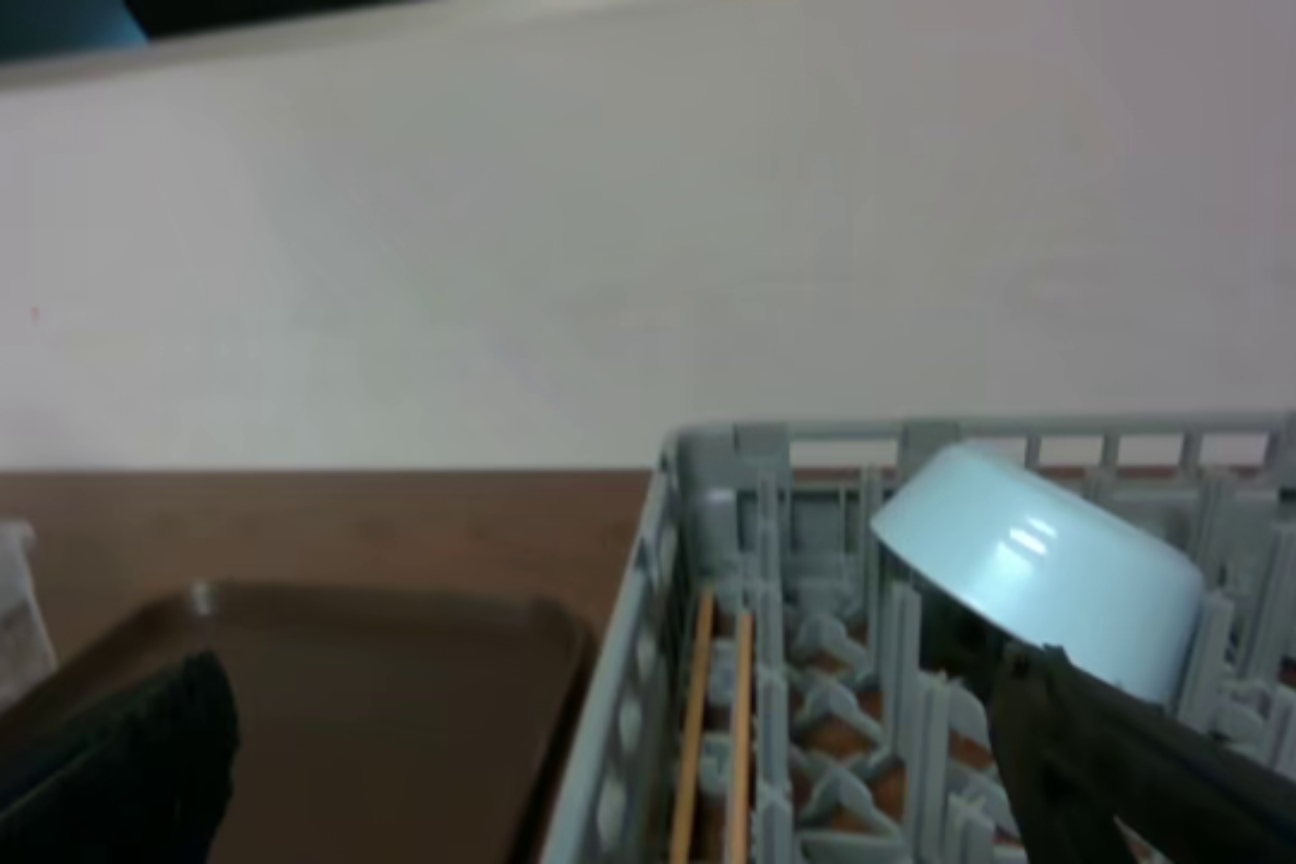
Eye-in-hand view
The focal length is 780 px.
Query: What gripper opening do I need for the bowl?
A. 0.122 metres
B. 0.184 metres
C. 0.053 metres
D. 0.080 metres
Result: C
